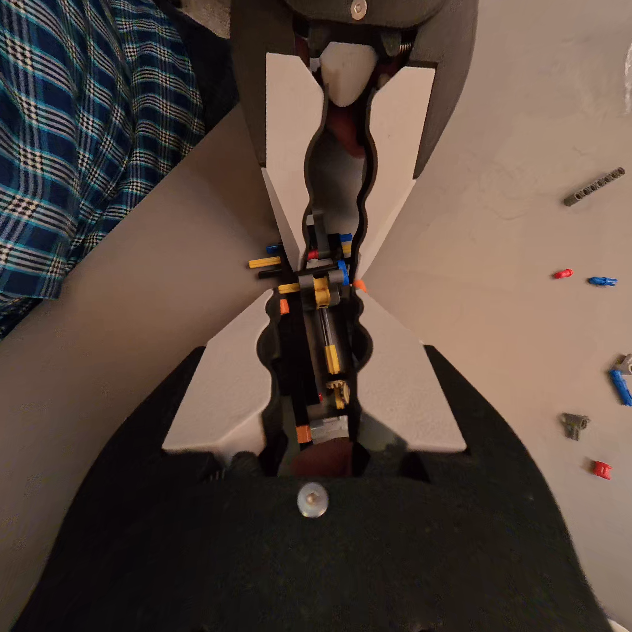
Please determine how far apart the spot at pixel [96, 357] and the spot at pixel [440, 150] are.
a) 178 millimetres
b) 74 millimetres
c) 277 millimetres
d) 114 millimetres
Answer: c
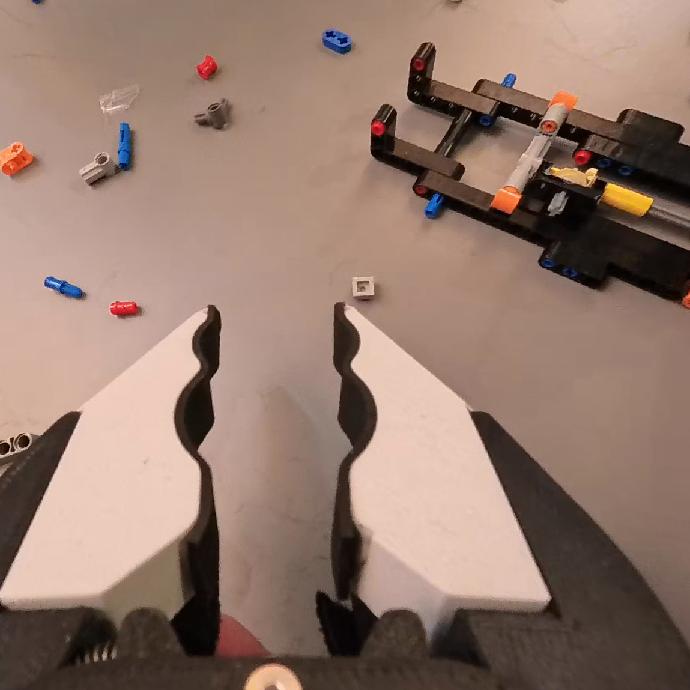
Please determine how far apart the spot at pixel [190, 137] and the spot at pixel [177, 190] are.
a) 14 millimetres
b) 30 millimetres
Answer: b
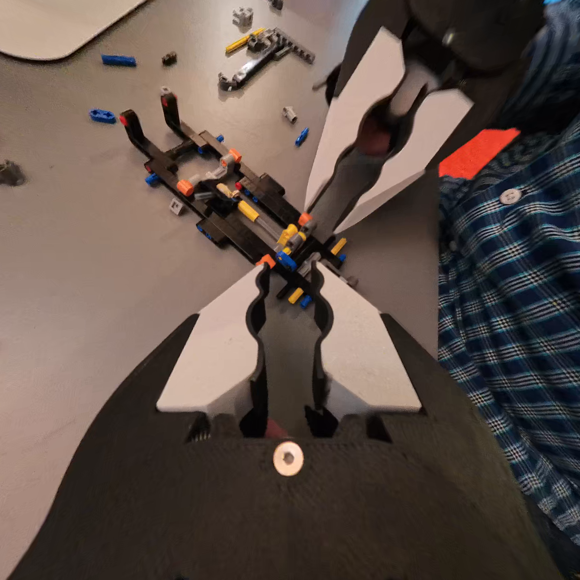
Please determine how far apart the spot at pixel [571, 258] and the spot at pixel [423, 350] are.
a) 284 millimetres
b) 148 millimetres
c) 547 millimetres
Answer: b
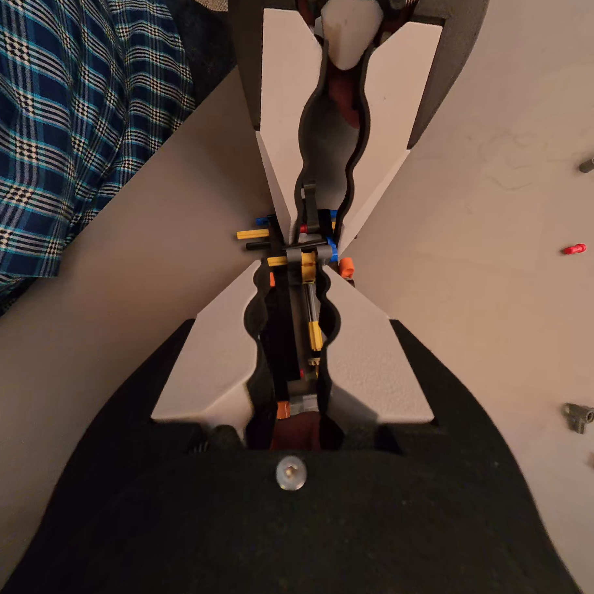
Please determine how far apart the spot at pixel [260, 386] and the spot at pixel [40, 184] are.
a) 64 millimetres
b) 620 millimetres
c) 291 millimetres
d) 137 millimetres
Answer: d
